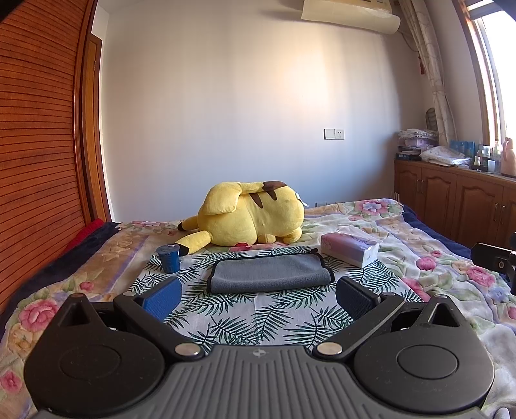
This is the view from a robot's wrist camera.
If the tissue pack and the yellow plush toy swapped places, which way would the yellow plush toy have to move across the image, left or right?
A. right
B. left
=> A. right
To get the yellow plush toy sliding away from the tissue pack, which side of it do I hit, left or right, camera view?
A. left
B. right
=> B. right
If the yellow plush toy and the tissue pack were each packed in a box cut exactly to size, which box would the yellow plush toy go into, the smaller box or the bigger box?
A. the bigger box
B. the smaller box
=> A. the bigger box
